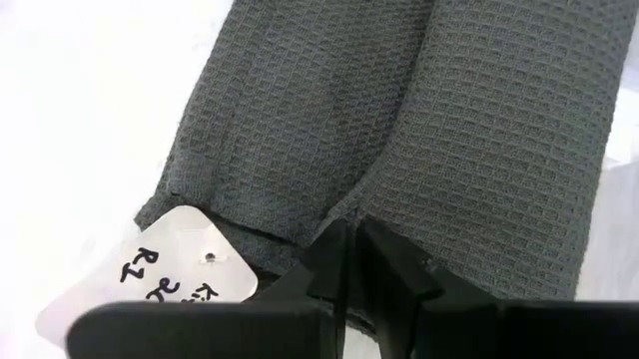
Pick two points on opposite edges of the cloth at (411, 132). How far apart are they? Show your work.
Physical size ≈ 13.9 cm
Edge pixels: (186, 109), (602, 152)
Size in pixels = √((602 − 186)² + (152 − 109)²) = 418 px
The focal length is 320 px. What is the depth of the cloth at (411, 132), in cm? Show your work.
Distance from the camera = focal length × physical size / size in pixels = 320 × 13.9 / 418 = 10.6 cm
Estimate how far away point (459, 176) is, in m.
0.104
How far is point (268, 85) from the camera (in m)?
0.121
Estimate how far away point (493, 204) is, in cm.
10.1
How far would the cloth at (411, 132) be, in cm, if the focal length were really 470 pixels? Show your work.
Distance from the camera = focal length × physical size / size in pixels = 470 × 13.9 / 418 = 15.6 cm
